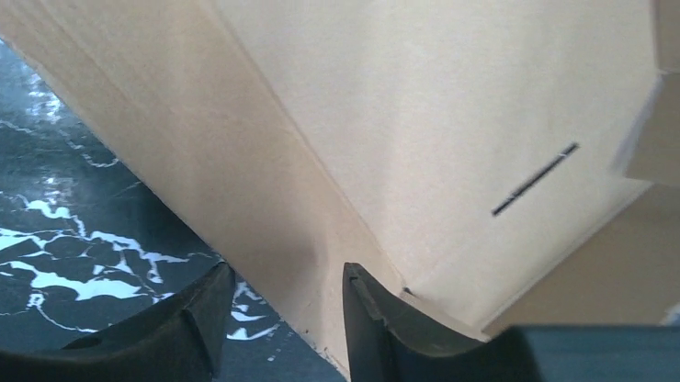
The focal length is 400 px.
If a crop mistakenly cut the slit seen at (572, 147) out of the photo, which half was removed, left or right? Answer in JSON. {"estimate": "right"}
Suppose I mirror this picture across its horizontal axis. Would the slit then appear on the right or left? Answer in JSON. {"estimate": "right"}
